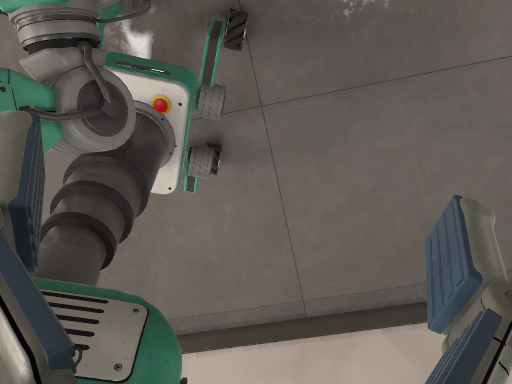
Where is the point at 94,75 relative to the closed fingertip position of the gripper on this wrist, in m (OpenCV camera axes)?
(-0.129, -0.092, 0.190)

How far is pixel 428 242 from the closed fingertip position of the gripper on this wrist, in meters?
0.063

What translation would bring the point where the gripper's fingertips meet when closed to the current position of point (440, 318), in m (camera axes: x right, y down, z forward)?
(0.050, 0.036, -0.023)

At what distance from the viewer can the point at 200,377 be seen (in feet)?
6.071

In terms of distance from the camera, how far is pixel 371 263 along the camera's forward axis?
1768 millimetres

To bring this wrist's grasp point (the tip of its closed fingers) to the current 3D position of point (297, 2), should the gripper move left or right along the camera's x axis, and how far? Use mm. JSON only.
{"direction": "right", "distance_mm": 123}

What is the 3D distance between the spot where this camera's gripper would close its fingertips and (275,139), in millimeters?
1300

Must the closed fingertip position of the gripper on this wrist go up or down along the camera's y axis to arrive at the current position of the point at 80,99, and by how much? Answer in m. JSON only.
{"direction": "up", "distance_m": 0.072}

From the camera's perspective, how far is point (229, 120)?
1.369m

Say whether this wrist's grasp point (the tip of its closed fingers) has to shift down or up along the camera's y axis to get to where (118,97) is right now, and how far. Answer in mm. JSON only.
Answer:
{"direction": "up", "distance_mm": 80}

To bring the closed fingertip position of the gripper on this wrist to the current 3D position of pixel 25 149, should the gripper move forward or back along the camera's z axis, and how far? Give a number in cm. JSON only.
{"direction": "back", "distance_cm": 3.0}

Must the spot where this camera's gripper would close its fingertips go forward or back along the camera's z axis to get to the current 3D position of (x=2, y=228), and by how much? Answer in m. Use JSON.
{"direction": "back", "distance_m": 0.047}

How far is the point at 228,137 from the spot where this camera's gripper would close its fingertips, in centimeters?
129.8

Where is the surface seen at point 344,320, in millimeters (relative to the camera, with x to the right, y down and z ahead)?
(431, 626, 1923)

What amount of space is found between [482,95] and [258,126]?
29.83 inches

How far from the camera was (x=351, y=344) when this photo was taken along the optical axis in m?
1.827

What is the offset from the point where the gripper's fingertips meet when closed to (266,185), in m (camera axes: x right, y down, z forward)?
(0.041, -0.023, 1.398)

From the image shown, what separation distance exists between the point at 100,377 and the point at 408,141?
1.303 m

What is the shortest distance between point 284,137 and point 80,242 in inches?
36.69

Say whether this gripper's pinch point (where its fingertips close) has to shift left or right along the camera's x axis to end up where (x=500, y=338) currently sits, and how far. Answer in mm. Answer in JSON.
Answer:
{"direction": "right", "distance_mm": 51}
